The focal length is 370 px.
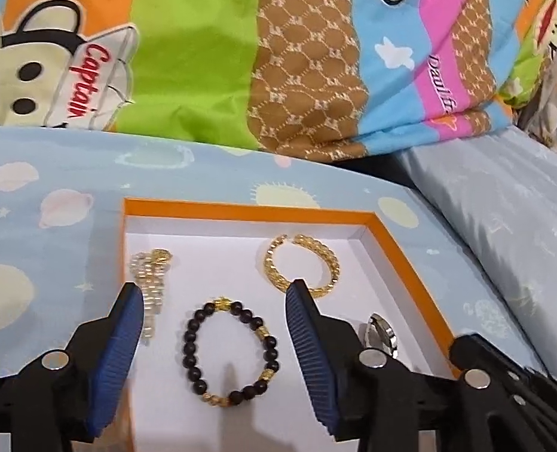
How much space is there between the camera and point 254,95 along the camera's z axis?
383 mm

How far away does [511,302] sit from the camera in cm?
31.9

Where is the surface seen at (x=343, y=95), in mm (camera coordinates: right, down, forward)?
(80, -149, 408)

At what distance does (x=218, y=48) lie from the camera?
35.9cm

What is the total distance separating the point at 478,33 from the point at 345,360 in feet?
2.357

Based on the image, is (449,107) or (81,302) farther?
(449,107)

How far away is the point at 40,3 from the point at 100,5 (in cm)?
6.3

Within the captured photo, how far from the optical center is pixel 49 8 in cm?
26.0

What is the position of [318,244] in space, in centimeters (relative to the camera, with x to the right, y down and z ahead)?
(3.2, 1.5, 29.3)

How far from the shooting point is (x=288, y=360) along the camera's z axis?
214 millimetres

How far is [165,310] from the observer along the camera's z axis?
8.23 inches

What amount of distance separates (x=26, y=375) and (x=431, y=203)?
17.72 inches

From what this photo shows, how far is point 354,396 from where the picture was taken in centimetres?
7.5

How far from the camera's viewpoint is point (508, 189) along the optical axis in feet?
1.521

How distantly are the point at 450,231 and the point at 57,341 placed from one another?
401 millimetres

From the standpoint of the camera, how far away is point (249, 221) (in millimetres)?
271

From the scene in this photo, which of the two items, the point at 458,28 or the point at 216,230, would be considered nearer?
the point at 216,230

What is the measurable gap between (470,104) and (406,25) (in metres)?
0.178

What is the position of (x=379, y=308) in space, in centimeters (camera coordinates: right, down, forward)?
(7.8, 6.4, 27.1)

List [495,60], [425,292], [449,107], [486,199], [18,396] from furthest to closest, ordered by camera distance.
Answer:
[495,60] → [449,107] → [486,199] → [425,292] → [18,396]

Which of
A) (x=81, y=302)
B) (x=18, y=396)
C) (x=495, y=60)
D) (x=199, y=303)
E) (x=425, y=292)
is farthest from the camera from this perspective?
(x=495, y=60)

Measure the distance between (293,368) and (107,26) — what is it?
0.346 metres

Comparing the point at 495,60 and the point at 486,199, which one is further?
the point at 495,60
